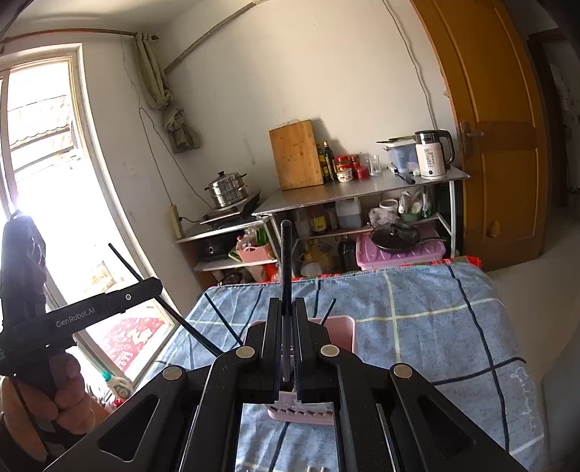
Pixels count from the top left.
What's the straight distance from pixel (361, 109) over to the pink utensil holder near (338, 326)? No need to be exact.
Around 145 centimeters
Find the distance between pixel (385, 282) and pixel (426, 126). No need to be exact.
Around 130 centimeters
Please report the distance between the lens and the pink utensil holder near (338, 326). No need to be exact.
Around 28 centimeters
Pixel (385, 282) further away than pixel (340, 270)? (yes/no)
No
